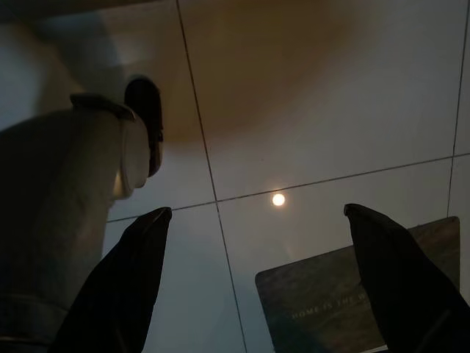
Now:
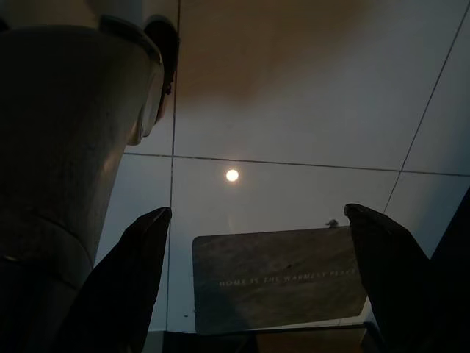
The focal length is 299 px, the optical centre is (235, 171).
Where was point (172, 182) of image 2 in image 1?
[222, 225]
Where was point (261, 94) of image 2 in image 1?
[286, 120]
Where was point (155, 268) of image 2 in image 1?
on the gripper
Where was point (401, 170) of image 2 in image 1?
[453, 155]
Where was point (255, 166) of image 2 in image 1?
[298, 190]
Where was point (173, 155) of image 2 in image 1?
[217, 200]
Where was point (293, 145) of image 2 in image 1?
[331, 160]
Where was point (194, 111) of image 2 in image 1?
[226, 153]
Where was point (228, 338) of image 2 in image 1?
out of view
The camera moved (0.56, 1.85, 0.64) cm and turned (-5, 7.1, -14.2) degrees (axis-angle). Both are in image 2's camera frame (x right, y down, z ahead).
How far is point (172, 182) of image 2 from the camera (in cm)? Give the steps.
In image 1: (222, 225)
Lens distortion: small
Corrected for the turn = (222, 225) rotated by (5, -7.1, 14.2) degrees = (175, 190)
Parallax in y = 190 − 182 = 8 px, too small to triangulate
Depth by eye ≈ 65.1 cm
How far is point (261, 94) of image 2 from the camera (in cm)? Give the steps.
In image 1: (286, 120)
Lens distortion: small
Corrected for the turn = (286, 120) rotated by (5, -7.1, 14.2) degrees = (263, 104)
Parallax in y = 104 − 94 = 10 px
Pixels from centre = 104 − 171 = -67 px
Depth = (focal length × move down − pixels from centre × move ahead) ÷ parallax = (299 × 1.85 − (-67) × 0.64) ÷ 10 = (553.15 − (-42.88)) ÷ 10 = 596.03 ÷ 10 = 59.6 cm
